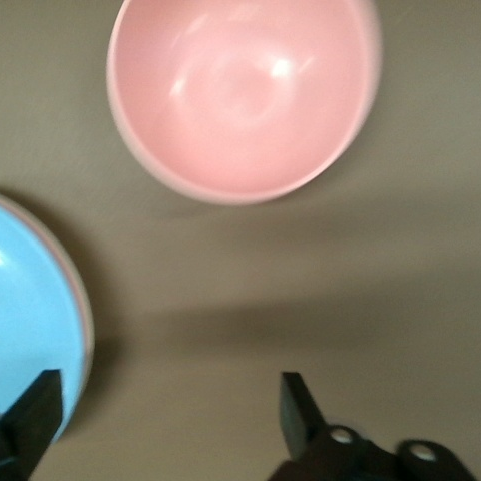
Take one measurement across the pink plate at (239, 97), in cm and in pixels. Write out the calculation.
Physical size ~ 13.5 cm
Edges: (110, 102), (371, 102)
Apparent size = 371 - 110 = 261 px
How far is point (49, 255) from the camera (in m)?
0.242
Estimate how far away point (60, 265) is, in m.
0.244
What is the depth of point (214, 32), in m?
0.232
